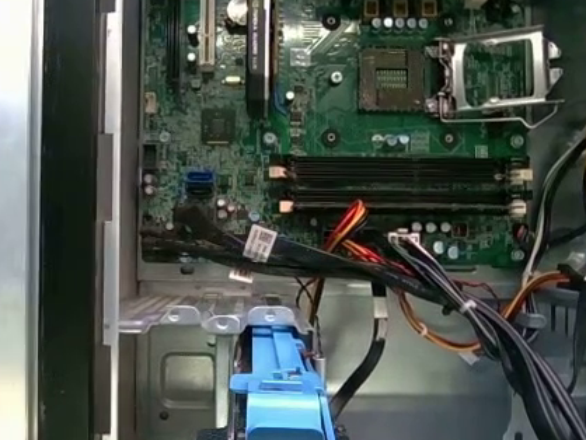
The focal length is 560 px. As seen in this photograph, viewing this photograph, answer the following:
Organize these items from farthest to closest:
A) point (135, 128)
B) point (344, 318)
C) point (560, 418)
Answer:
point (344, 318)
point (135, 128)
point (560, 418)

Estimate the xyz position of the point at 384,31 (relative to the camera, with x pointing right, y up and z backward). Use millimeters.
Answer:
(58, 120, -361)

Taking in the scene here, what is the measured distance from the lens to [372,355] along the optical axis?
30.7 cm

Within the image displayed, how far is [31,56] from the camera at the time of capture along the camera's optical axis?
358 mm

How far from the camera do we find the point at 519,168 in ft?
1.14

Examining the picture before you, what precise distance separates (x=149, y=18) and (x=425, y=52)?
0.581 feet

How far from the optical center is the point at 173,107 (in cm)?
34.9

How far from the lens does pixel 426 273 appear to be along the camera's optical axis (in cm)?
30.3

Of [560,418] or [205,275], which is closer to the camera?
[560,418]

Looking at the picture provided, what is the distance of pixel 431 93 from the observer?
0.36 metres

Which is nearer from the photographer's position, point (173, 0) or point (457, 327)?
point (173, 0)

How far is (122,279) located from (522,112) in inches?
10.21

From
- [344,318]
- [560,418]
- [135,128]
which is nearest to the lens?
[560,418]

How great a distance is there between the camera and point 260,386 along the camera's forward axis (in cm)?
14.4

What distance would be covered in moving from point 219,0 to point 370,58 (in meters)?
0.10

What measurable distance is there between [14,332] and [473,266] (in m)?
0.30

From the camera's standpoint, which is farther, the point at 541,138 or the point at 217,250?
the point at 541,138

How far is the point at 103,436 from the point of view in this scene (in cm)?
19.2

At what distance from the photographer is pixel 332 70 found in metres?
0.36

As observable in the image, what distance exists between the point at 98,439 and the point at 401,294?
18.8 centimetres

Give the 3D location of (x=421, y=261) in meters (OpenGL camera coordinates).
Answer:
(0.069, -0.023, -0.309)

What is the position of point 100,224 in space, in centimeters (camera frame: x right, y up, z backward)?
(-6.9, -0.2, -19.3)

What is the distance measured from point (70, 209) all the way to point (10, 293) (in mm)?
202
